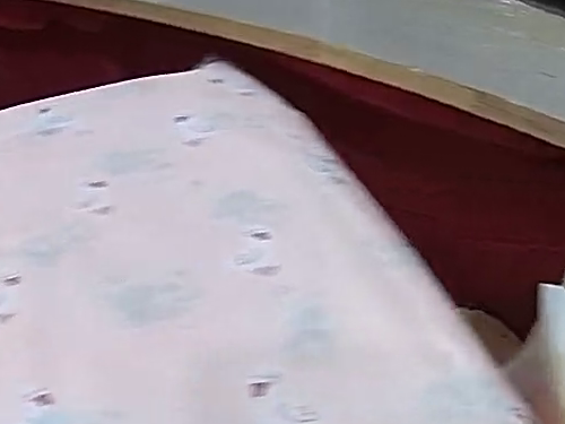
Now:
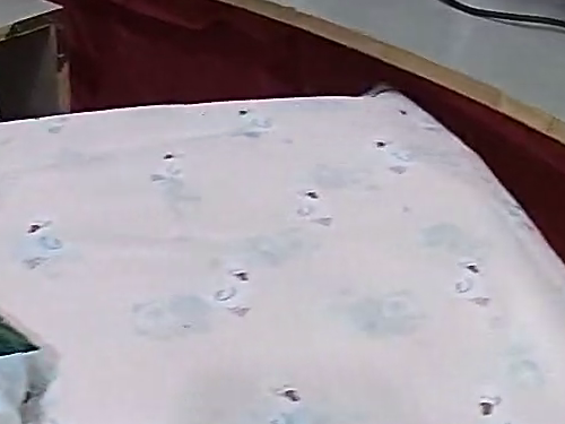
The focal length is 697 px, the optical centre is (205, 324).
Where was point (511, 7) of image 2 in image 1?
out of view
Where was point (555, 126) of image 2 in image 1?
[380, 68]
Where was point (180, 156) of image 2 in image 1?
out of view
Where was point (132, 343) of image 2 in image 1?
out of view
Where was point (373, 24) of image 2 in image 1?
out of view
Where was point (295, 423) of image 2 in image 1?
out of view
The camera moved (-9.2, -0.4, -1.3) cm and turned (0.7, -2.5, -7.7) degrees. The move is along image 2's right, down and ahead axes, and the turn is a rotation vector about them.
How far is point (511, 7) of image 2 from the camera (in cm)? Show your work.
Same point in image 1: out of view, so can't triangulate
Estimated depth ≈ 58.5 cm
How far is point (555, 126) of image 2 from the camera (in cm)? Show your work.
Same point in image 1: (380, 68)
Lens distortion: too large to triangulate
Estimated depth ≈ 42.5 cm
